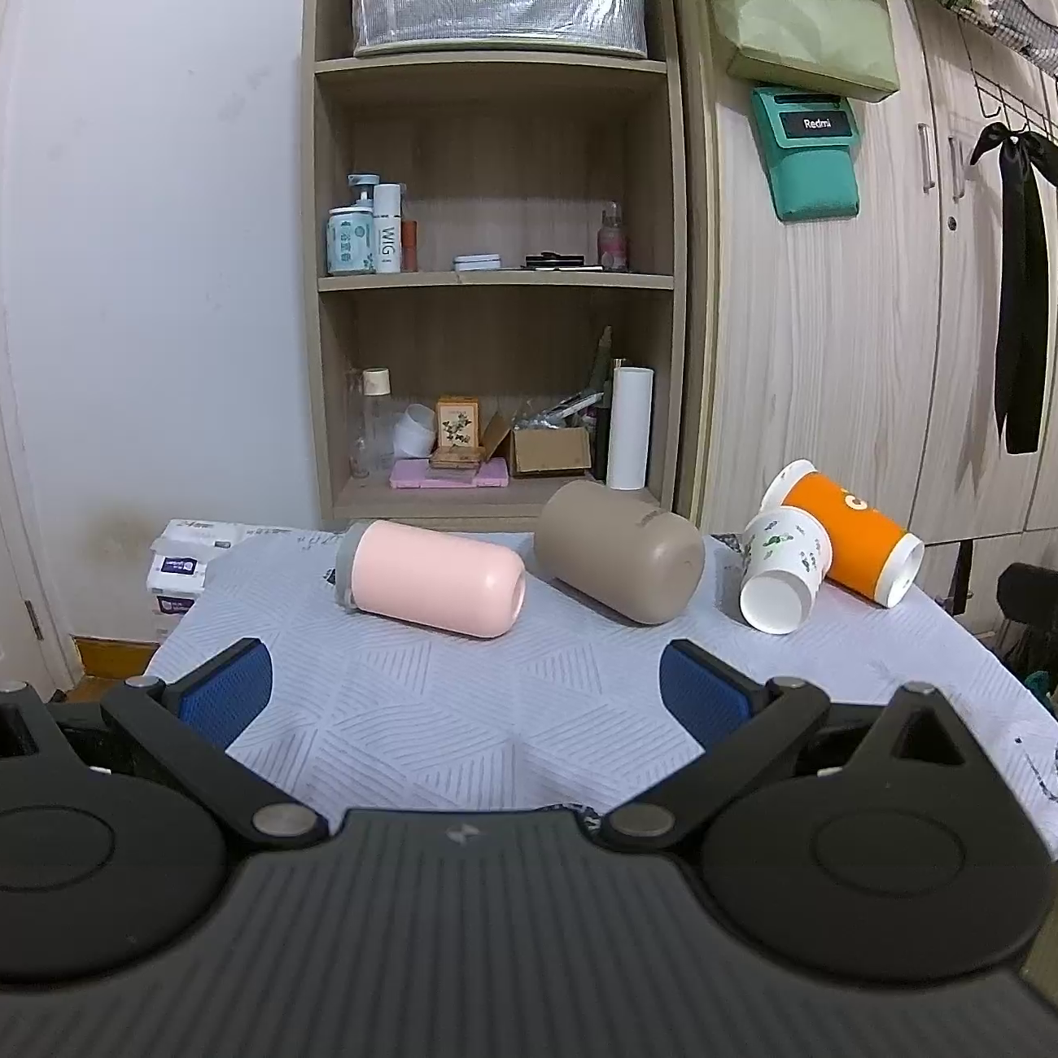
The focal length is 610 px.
Q1. Give the depth of the pink cup at column 431, row 578 relative to the camera. A rough figure will do. Reply in plain English.
A1. Depth: 37 cm.

Q2. need width of the pink cup at column 431, row 578
A rough figure will do. Reply in plain English.
A2. I'd say 6 cm.

Q3. Along its longest axis, how long is the pink cup at column 431, row 578? A rough figure will do. Reply in plain English.
A3. My estimate is 12 cm.

Q4. what is distance of the white paper cup at column 784, row 545 to the camera
A rough figure will do. Reply in plain English.
A4. Maybe 37 cm.

Q5. I'd like the distance from the camera to the orange paper cup at column 874, row 556. A rough figure will do. Reply in plain English.
A5. Estimated at 38 cm.

